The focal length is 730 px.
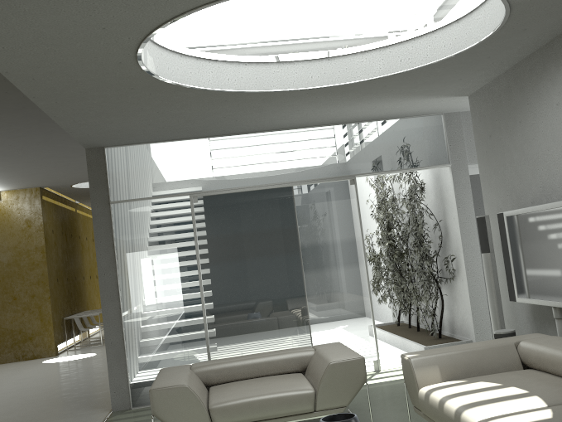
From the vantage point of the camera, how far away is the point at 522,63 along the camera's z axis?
236 inches

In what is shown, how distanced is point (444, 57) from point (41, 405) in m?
6.06

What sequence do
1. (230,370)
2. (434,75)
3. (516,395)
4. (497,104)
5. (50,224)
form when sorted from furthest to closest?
1. (50,224)
2. (497,104)
3. (434,75)
4. (230,370)
5. (516,395)

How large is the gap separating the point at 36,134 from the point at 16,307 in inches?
232

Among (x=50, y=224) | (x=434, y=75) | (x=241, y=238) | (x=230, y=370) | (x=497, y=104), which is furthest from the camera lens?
(x=50, y=224)

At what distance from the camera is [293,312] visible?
7793 millimetres

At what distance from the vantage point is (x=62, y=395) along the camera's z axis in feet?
30.4

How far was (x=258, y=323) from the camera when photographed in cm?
775

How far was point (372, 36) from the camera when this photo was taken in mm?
5800

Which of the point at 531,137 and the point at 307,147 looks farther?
the point at 307,147

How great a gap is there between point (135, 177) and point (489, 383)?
465 centimetres

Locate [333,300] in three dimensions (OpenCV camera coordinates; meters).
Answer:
(0.57, 0.95, 7.84)

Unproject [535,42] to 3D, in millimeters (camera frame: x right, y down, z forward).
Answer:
(1948, -1285, 5472)

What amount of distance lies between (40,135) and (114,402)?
393 centimetres

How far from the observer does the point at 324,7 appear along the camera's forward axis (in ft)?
16.3

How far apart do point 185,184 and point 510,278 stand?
3.49 meters

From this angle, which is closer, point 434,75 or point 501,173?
point 434,75

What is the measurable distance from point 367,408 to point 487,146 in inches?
107

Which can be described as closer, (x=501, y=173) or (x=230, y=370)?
(x=230, y=370)

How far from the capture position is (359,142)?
26.4 ft

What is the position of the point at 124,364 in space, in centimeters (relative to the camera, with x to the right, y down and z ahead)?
(-159, 156, 765)

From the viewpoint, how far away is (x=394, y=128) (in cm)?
808

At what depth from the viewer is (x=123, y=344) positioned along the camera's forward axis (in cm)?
766
